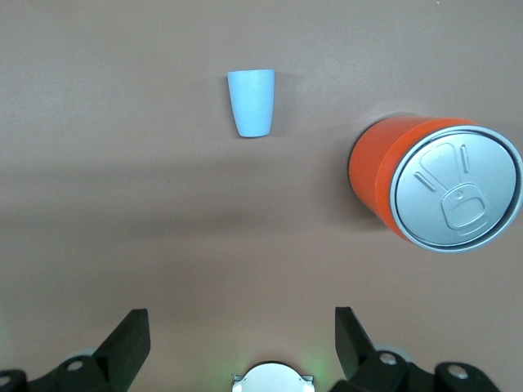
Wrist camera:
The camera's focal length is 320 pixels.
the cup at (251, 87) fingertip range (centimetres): 40.3
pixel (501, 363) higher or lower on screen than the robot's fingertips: lower
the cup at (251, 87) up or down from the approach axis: up
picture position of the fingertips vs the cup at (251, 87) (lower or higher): lower
